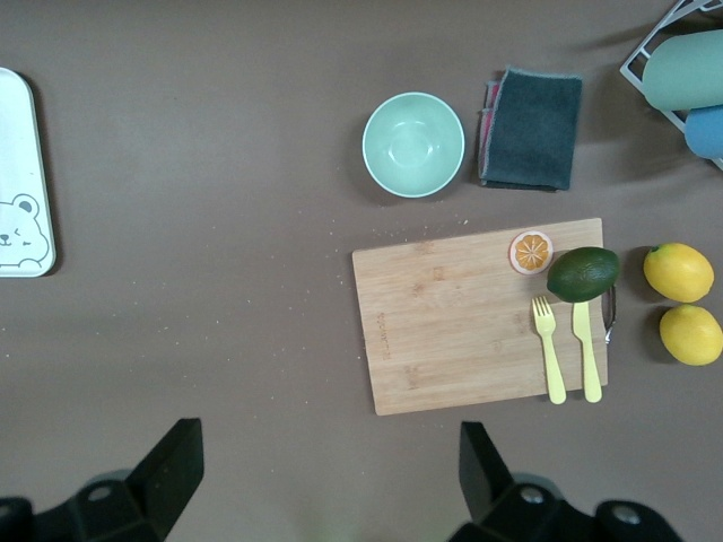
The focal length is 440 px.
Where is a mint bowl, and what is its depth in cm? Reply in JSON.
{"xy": [412, 141], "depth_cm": 54.7}
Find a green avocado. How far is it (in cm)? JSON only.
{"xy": [583, 273], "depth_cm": 51.8}
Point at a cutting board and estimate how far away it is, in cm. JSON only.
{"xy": [450, 338], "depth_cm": 59.4}
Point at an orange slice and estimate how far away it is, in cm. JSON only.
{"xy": [531, 248], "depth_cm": 56.7}
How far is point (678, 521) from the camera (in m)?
0.656
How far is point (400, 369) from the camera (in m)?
0.604
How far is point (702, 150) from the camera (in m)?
0.493
